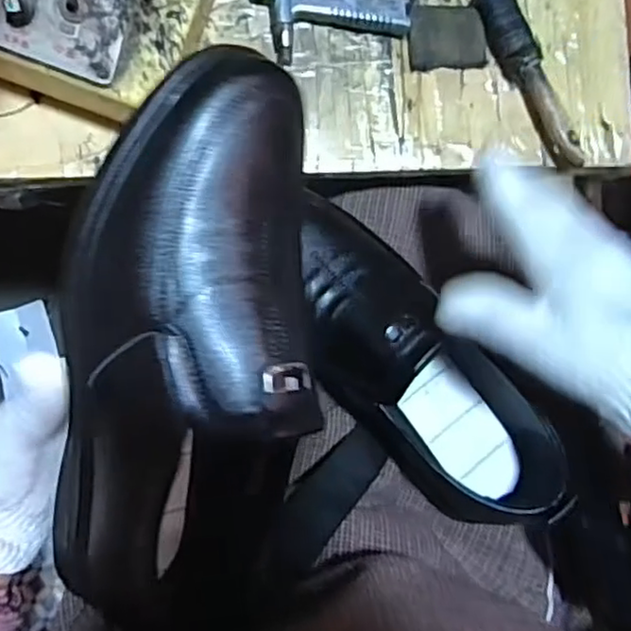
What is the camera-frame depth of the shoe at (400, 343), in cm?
41.1
